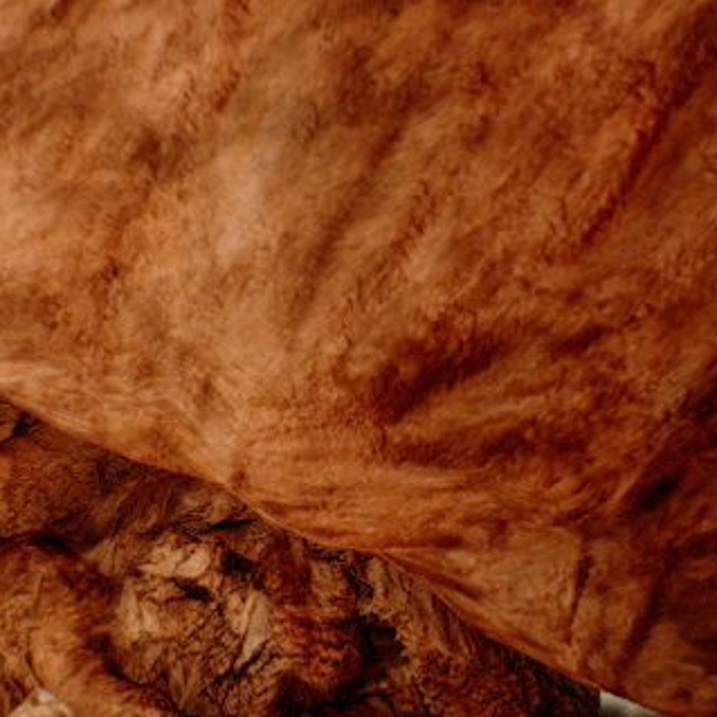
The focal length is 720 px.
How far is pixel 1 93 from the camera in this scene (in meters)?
5.08

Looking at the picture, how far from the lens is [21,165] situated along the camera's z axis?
17.0ft

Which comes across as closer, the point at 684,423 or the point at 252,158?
the point at 252,158

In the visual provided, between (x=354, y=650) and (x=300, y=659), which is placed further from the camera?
(x=354, y=650)

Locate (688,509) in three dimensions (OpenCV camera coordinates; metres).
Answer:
(2.99, 1.38, 6.71)

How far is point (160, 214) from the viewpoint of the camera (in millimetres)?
5546

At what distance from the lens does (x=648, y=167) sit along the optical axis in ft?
15.8

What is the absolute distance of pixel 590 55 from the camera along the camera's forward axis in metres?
4.69

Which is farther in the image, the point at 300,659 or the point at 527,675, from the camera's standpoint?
the point at 527,675

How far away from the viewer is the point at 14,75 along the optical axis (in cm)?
509

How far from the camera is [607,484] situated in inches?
257

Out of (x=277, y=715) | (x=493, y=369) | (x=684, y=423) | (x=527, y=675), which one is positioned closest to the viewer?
(x=493, y=369)

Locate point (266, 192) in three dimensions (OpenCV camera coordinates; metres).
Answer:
(-0.70, -1.24, 5.36)

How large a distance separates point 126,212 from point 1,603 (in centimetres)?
1047

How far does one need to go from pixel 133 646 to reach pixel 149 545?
2.08 m

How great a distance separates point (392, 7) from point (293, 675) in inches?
450

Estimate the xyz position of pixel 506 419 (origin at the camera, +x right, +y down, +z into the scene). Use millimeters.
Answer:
(1227, 514, 6109)

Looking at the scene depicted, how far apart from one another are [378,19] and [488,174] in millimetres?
1295

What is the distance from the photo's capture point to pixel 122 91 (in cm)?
519

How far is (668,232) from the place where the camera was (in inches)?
199

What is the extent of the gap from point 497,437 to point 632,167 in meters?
2.47

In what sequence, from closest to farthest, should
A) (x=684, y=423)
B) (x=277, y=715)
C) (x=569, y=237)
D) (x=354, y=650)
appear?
(x=569, y=237) < (x=684, y=423) < (x=277, y=715) < (x=354, y=650)

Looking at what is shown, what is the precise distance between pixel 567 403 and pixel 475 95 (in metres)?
2.59
